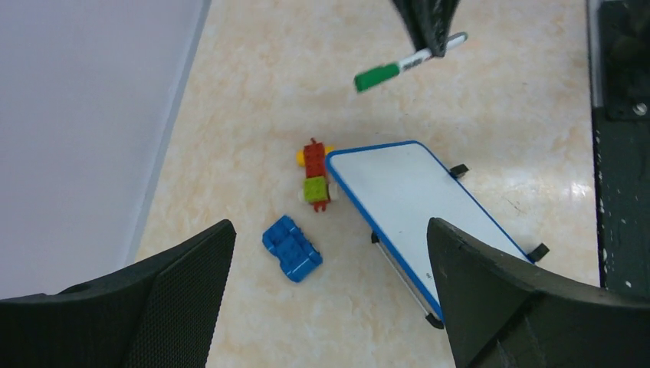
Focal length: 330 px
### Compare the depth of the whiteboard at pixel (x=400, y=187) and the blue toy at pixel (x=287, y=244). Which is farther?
My answer is the blue toy.

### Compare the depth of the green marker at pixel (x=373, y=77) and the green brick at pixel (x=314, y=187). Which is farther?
My answer is the green brick.

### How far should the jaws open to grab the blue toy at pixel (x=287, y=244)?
Around 4.9 cm, I'd say.

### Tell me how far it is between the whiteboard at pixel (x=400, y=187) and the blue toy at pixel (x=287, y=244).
About 19.8 cm.

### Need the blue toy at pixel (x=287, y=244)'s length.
About 9.4 cm.

